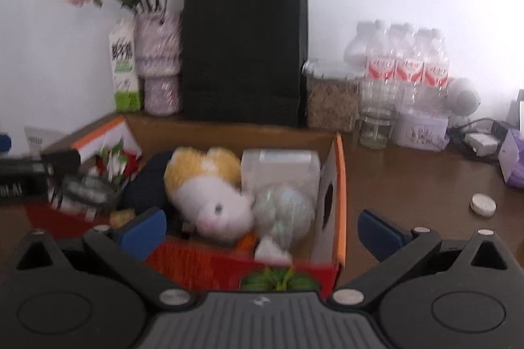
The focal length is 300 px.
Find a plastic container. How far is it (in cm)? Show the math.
Pixel: (280, 170)
Edges: (242, 177), (319, 184)
Size in the image = √((319 - 242)² + (184 - 177)²) = 77 px
True size ≈ 8.3 cm
Distance from the camera = focal length × true size / size in the image = 300 × 8.3 / 77 = 32.3 cm
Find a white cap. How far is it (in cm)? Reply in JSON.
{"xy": [483, 204], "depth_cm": 32.0}
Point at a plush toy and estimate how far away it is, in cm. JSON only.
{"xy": [214, 192], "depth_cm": 27.8}
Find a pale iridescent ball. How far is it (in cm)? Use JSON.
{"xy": [282, 208], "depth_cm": 27.0}
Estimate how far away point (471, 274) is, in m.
0.055
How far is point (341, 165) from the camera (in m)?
0.297
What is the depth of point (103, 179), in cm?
32.6
